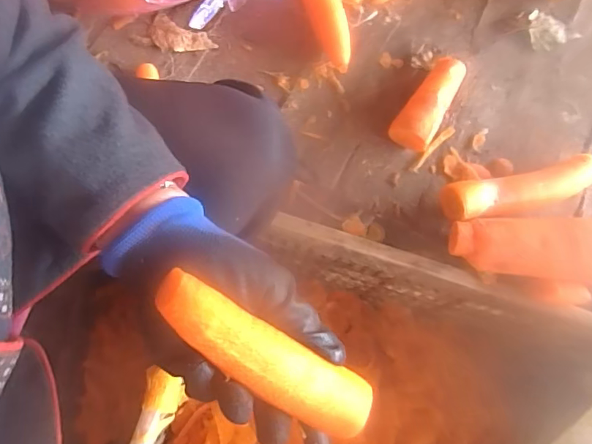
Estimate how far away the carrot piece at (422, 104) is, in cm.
52.4
